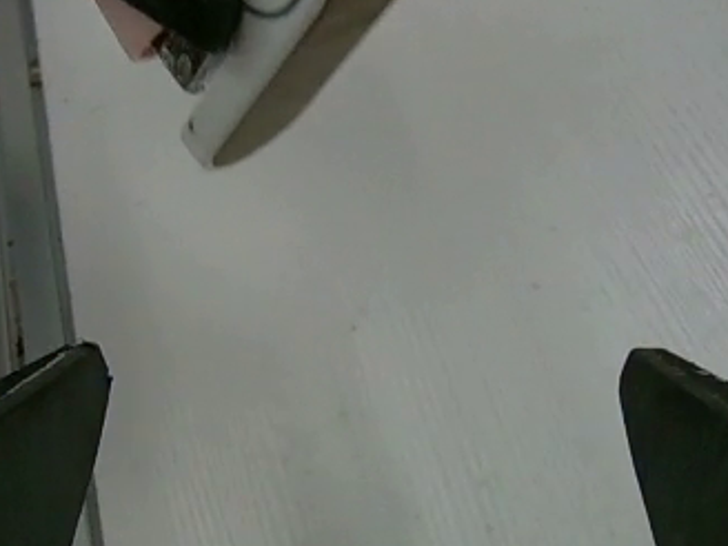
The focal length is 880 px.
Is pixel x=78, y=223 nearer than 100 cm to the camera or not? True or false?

true

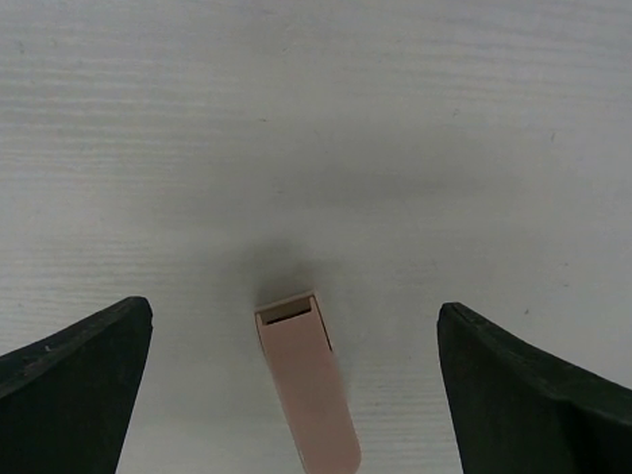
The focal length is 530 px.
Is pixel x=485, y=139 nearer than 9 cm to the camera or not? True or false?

false

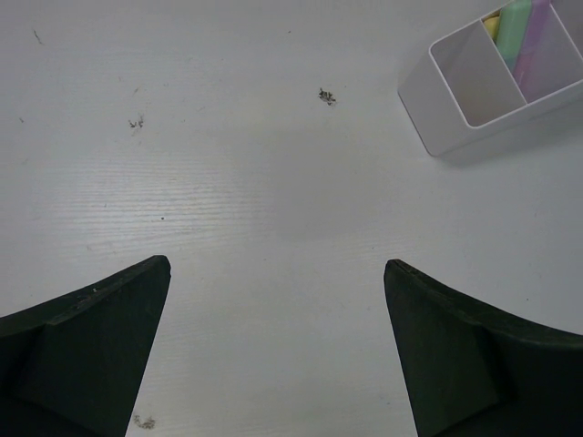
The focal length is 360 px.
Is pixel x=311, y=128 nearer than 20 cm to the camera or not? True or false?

false

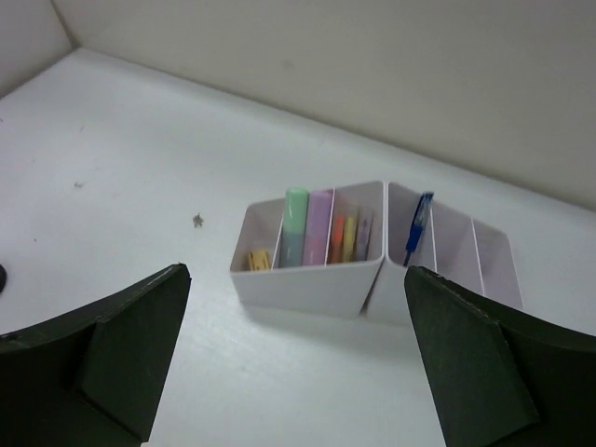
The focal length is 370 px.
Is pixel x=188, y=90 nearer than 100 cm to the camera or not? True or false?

true

